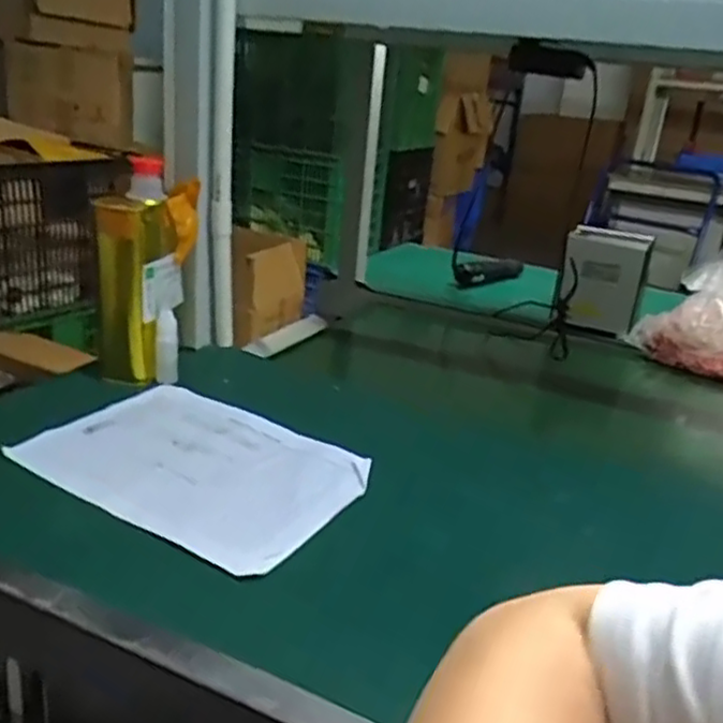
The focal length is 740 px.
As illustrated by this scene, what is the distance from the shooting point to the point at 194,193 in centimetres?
82.6

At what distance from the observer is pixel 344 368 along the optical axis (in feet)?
3.511

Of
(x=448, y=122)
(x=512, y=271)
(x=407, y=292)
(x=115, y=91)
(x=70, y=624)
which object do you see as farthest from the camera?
(x=448, y=122)

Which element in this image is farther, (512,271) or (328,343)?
(512,271)

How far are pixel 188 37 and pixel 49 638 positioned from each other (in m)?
0.637

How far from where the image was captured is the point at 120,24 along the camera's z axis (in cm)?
220.5

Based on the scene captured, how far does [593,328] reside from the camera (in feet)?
3.779

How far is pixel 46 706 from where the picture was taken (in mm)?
404

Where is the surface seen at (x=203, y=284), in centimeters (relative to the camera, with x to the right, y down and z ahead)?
(-19.3, -9.3, 89.7)

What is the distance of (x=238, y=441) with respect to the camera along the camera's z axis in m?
0.728

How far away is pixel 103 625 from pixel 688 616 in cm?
27.7

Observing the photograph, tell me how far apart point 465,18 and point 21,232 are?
1.407 metres

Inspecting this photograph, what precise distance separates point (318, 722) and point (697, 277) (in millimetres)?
1003

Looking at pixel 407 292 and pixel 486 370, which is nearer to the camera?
pixel 486 370

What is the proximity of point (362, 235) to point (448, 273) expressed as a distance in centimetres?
16.7

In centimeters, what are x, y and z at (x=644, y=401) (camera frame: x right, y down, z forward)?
(36.3, 5.2, 94.4)

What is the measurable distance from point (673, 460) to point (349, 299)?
0.604 metres

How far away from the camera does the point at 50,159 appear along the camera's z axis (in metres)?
1.811

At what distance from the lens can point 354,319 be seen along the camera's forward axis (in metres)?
1.304

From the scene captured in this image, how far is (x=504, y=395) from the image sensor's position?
97.7 cm

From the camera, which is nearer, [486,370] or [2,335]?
[486,370]

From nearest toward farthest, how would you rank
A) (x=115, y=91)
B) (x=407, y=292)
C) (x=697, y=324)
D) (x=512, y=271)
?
(x=697, y=324), (x=407, y=292), (x=512, y=271), (x=115, y=91)

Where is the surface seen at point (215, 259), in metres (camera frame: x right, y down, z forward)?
(-0.178, -0.125, 0.895)
